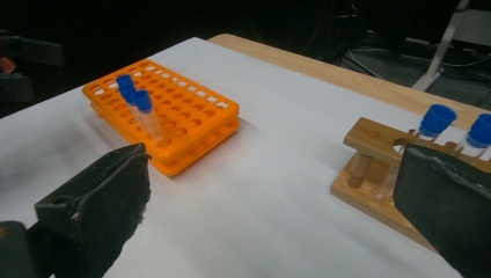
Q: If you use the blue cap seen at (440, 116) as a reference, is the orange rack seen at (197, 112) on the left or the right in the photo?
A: left
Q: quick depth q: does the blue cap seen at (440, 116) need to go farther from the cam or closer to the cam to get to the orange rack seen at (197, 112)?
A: farther
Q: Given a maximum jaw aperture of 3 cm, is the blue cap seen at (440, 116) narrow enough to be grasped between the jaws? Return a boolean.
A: True
